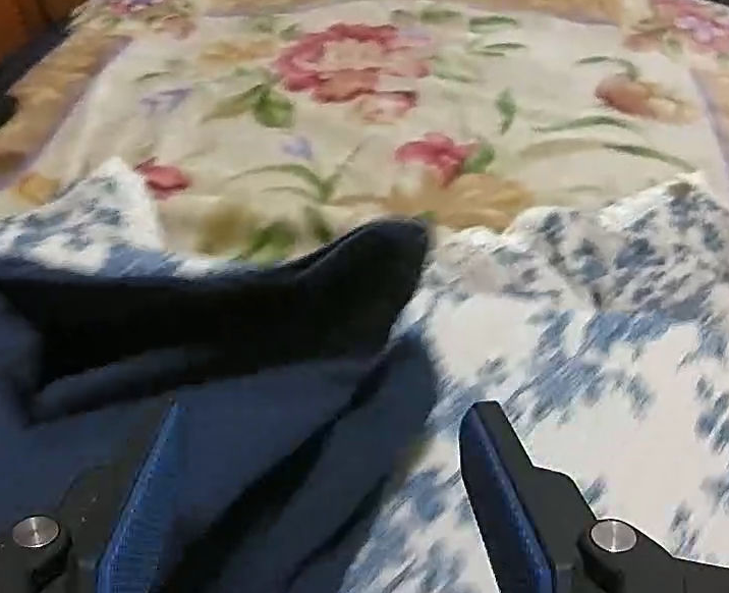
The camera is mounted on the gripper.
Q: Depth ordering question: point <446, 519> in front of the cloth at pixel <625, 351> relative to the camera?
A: yes
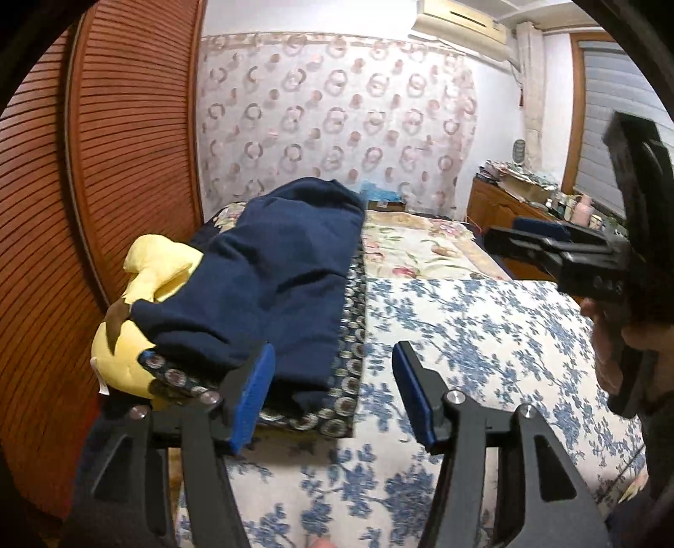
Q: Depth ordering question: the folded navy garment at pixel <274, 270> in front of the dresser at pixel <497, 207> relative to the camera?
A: yes
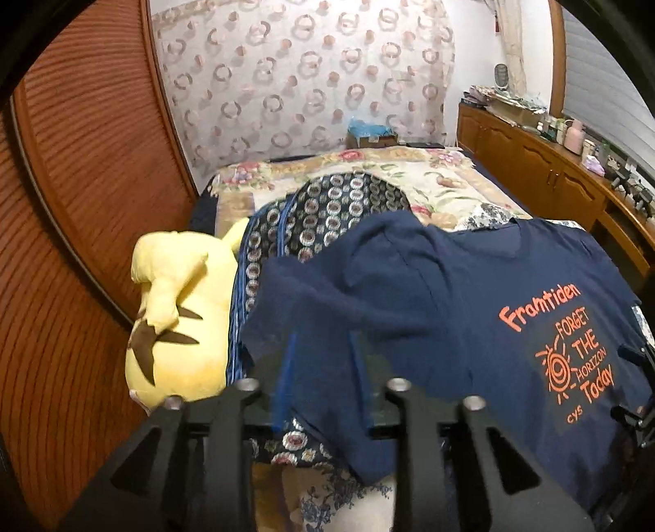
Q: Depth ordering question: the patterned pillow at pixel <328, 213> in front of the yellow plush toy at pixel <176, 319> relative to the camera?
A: yes
